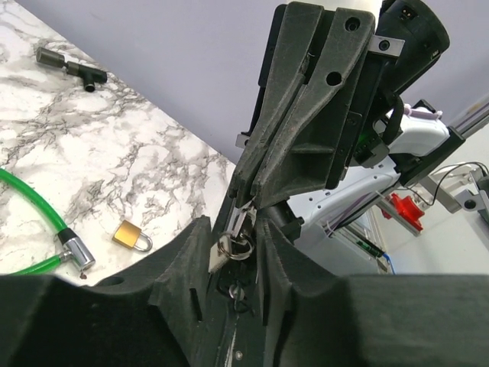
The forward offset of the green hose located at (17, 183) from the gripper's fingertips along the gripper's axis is 17.1 centimetres.
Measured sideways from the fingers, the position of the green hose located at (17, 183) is 29.3 centimetres to the left.
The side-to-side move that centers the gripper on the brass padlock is 17.0 centimetres to the left.
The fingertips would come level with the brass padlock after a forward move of 15.1 centimetres.
